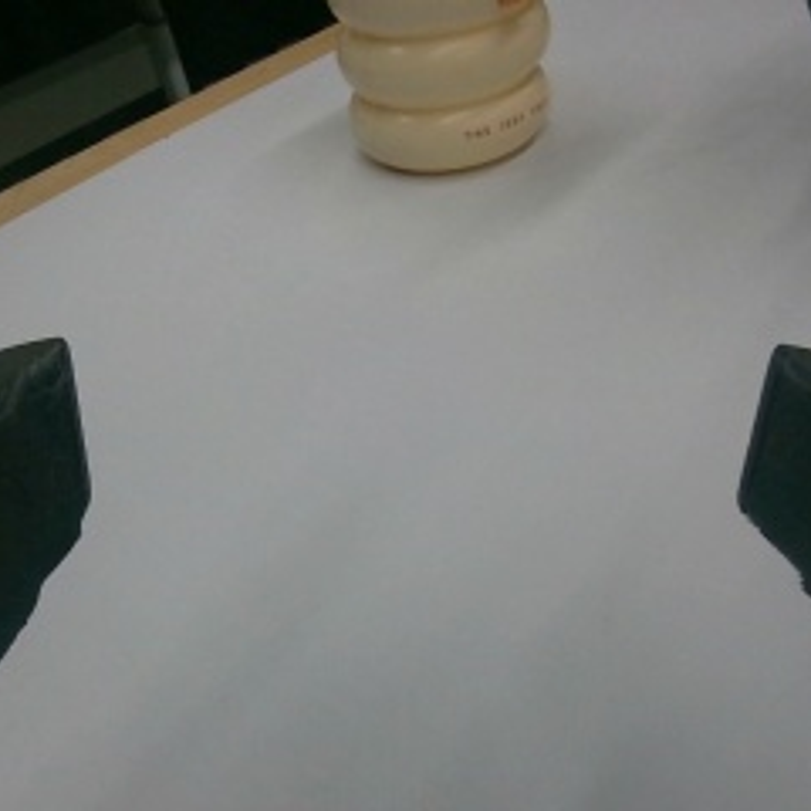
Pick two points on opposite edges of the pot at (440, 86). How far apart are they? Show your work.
Physical size ≈ 9.4 cm
Opposite edges: (353, 87), (545, 87)
Size in pixels = 545 - 353 = 192 px
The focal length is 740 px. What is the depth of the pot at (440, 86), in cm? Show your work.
Distance = focal length × physical size / size in pixels = 740 × 9.4 / 192 = 36.2 cm
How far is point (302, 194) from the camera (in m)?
0.383
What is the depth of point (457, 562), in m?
0.202
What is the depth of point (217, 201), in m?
0.394
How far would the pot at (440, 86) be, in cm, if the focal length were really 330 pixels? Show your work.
Distance = focal length × physical size / size in pixels = 330 × 9.4 / 192 = 16.2 cm
